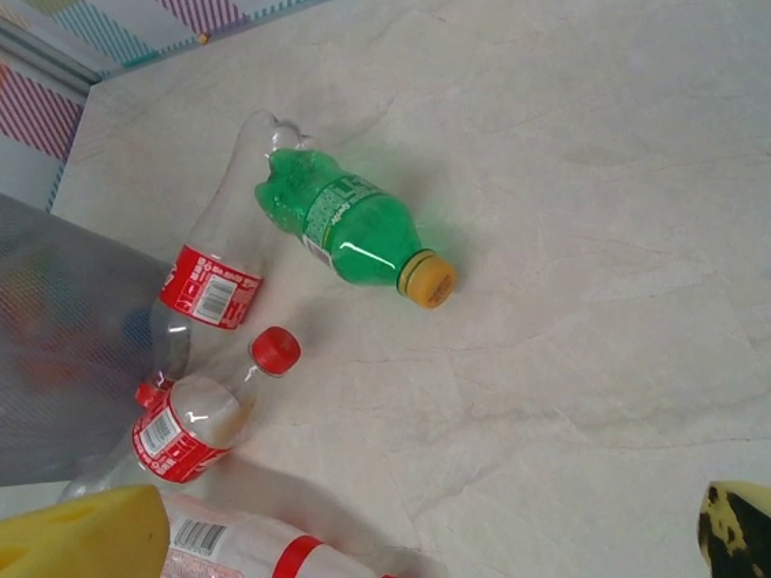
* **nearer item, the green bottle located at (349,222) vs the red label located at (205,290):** green bottle
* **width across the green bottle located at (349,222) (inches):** 2.2
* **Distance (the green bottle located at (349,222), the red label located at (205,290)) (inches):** 5.5
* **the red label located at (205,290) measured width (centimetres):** 6.0
